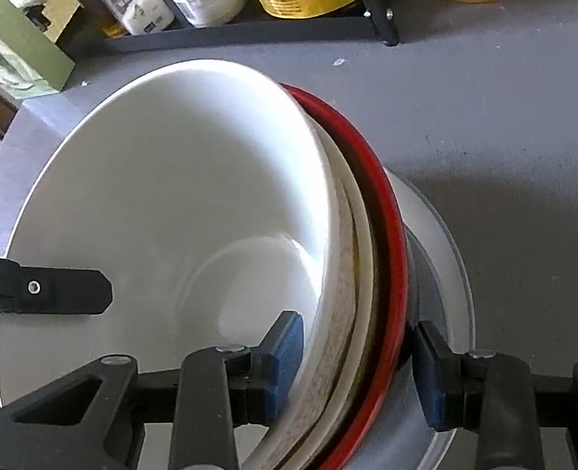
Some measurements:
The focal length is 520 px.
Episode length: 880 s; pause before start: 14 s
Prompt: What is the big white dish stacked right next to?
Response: It is stacked against other dishes, including cream-colored ones and a red one.

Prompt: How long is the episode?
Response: 880 s

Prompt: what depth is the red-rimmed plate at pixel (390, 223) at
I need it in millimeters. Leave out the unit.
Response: 128

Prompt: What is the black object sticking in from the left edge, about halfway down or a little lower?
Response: It is a black bar-shaped part with a small screw near the edge of the picture.

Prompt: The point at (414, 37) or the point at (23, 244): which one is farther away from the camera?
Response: point at (414, 37)

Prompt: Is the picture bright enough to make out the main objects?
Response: Yes, the light is good enough to see the main objects clearly.

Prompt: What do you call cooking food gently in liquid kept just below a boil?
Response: Simmering

